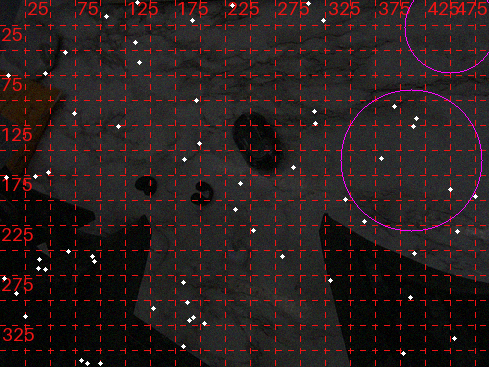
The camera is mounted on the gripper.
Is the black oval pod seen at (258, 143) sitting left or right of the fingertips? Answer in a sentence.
Horizontally, the black oval pod seen at (258, 143) is offset from the gripper to the right.
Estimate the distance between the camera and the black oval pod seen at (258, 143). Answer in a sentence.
The camera sees the black oval pod seen at (258, 143) at a depth of 29.0 cm.
